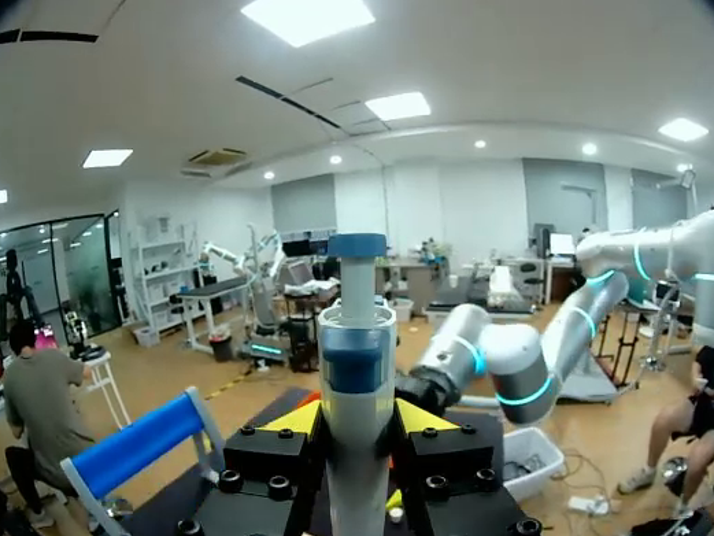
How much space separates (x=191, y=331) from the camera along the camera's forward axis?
3.196m

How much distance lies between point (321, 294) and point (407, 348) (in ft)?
3.805

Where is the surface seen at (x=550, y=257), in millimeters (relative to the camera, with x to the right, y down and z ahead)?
(3303, -258, 4208)

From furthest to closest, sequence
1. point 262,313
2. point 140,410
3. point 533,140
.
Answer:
point 533,140 > point 262,313 > point 140,410

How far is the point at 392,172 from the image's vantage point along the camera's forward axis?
5400 mm

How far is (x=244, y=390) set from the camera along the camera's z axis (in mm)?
2268

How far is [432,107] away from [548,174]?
9.671 feet

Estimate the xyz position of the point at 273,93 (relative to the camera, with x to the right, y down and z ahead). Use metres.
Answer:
(-0.751, -1.610, 2.244)

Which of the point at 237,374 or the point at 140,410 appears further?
the point at 237,374

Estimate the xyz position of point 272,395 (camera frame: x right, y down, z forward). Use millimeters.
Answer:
(-711, 1050, 2184)

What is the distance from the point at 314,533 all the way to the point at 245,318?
3.891m

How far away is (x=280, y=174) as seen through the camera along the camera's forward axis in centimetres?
534.9

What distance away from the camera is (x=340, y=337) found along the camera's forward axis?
3.48 inches

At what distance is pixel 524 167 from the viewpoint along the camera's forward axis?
439.7 cm

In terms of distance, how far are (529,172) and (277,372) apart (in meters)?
5.064

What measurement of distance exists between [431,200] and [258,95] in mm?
3506

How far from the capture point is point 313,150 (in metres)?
4.021

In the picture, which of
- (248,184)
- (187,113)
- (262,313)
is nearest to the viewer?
(187,113)

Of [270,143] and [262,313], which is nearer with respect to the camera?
[262,313]

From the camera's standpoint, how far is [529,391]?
1.155 ft

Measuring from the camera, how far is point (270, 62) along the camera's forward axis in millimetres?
1725

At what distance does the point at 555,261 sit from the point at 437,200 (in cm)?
229.1
